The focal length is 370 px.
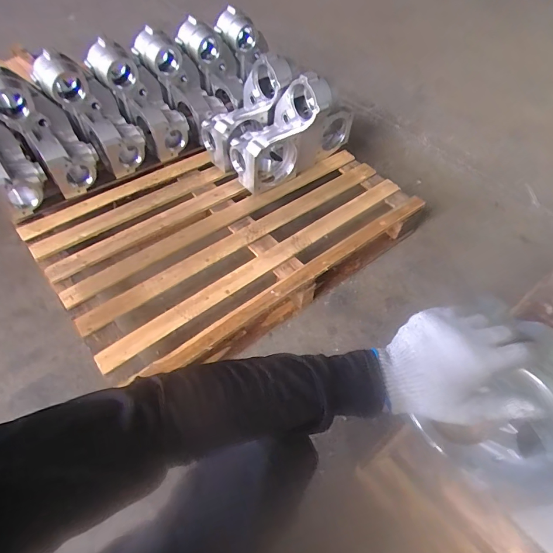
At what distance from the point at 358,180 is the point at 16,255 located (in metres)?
1.164

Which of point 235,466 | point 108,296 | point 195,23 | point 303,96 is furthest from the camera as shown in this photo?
point 195,23

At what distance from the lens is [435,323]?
36.6 cm

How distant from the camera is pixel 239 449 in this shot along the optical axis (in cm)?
49.6

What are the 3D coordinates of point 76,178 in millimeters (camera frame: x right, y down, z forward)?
(-619, -306, 1161)

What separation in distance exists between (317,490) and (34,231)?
3.591 feet

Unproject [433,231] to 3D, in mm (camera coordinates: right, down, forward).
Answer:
(564, -163, 1345)

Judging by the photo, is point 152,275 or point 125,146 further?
point 125,146

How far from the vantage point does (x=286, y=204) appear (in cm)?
124.4

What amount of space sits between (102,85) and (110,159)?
0.238 m

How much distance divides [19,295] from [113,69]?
2.509 feet

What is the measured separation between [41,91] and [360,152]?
3.905ft

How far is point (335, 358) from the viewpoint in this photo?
1.265 feet

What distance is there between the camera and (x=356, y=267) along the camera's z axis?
1277 millimetres

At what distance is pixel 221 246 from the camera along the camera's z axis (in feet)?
3.700

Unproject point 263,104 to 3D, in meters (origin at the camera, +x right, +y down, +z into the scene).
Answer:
(-0.041, -0.563, 1.228)

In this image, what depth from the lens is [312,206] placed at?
4.101ft

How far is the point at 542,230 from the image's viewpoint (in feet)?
4.965

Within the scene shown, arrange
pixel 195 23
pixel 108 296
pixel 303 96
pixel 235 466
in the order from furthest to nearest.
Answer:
pixel 195 23
pixel 303 96
pixel 108 296
pixel 235 466

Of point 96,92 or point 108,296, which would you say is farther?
point 96,92

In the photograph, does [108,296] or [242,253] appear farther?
[242,253]

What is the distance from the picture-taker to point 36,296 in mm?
1124

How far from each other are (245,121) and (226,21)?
0.440 m
